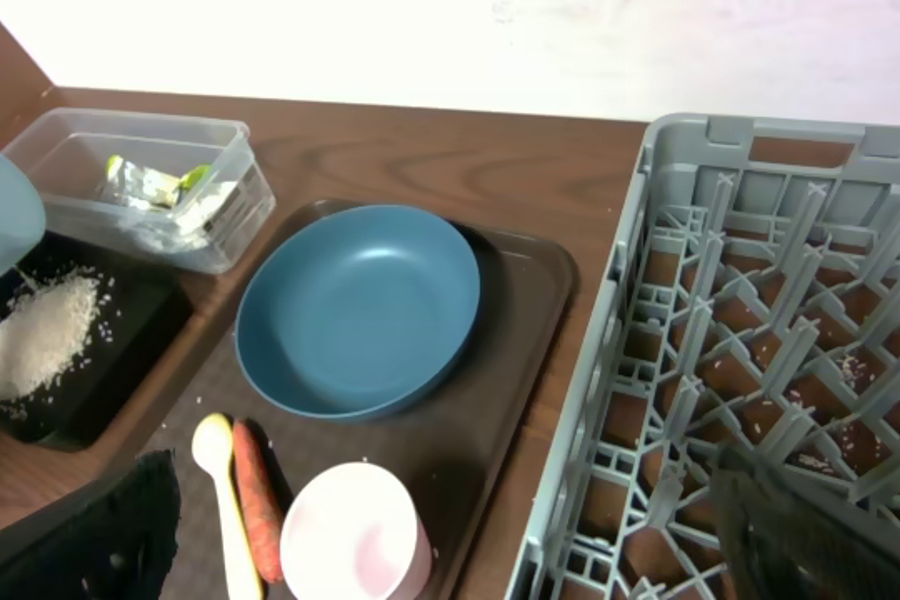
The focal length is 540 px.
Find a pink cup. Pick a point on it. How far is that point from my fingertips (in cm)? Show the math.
Where the fingertips would meet: pixel (432, 496), depth ≈ 9.5 cm
Pink cup: pixel (355, 547), depth ≈ 28.4 cm
Forward = object depth - fingertip depth = 28.4 - 9.5 = 18.9 cm
Right of the fingertips ≈ -4.1 cm
Down from the fingertips ≈ 9.7 cm
Total distance = √(forward² + right² + down²) = √(18.9² + (-4.1)² + 9.7²) = 21.6 cm
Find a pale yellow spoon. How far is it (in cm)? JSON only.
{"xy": [214, 442], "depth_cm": 42.8}
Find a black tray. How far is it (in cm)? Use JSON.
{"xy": [95, 405], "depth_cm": 45.8}
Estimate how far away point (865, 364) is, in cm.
35.1
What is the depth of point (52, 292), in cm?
59.2
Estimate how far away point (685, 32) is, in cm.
46.4
